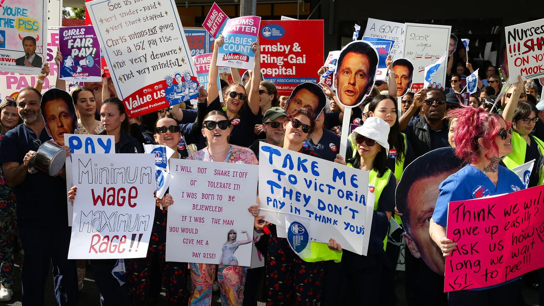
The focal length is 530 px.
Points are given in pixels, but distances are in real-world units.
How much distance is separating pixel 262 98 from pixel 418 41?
406 centimetres

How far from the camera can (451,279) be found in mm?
3227

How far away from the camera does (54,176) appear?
14.7ft

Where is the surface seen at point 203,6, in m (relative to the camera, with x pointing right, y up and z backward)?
(-2.51, 5.36, -19.22)

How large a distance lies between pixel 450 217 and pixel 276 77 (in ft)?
14.4

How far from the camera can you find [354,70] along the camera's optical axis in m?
4.71

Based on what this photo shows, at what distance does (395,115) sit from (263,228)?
173 cm

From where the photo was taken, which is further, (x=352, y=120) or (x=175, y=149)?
(x=352, y=120)

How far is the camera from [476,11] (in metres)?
15.7

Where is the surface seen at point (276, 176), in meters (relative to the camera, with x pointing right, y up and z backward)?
(0.04, -0.19, -4.14)

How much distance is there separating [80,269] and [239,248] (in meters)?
2.17

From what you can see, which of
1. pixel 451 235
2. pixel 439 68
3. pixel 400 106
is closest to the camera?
pixel 451 235

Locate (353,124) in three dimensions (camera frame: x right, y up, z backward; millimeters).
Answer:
(886, 311, -5703)

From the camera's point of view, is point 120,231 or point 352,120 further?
point 352,120

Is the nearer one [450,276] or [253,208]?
[450,276]

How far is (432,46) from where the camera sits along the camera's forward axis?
349 inches

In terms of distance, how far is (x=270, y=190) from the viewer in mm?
4172

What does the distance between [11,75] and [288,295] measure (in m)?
5.37

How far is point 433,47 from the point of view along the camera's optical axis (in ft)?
29.1

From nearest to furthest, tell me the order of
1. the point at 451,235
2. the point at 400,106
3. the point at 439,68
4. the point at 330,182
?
the point at 451,235, the point at 330,182, the point at 400,106, the point at 439,68

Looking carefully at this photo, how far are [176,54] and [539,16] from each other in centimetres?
1337

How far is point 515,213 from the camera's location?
335 cm

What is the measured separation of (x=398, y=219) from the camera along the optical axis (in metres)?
4.72
